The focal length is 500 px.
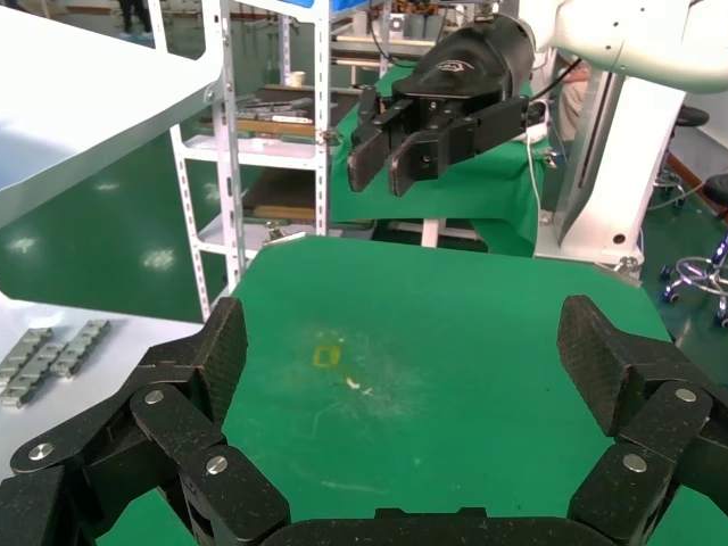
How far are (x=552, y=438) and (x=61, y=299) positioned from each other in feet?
7.252

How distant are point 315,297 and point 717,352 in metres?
2.115

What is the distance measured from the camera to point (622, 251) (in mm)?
2245

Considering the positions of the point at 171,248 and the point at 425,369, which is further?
the point at 171,248

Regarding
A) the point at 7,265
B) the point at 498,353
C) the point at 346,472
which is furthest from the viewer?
the point at 7,265

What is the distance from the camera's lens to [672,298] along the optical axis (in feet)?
7.810

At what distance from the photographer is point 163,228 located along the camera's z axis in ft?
8.667

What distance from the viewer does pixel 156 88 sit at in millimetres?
549

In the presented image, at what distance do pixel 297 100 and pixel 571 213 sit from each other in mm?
1285

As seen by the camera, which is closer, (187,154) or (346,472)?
(346,472)

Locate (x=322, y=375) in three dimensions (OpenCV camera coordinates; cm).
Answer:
(-4.9, 12.0, 57.7)

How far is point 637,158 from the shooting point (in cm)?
201.0

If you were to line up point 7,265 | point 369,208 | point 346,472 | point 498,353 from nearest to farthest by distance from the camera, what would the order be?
point 346,472 → point 498,353 → point 369,208 → point 7,265

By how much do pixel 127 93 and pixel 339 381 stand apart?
39.2 centimetres

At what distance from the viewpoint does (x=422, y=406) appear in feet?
1.795

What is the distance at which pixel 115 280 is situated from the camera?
7.408 feet

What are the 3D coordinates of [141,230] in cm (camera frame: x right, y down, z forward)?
(-117.6, -22.5, 261.7)

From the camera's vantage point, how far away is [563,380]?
0.593 metres

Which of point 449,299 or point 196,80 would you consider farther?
point 449,299

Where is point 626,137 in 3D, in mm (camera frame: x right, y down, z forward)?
(1048, -544, 1970)

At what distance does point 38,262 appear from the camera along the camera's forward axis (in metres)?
2.338

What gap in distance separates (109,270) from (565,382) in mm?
2251

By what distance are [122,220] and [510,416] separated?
2.647 metres
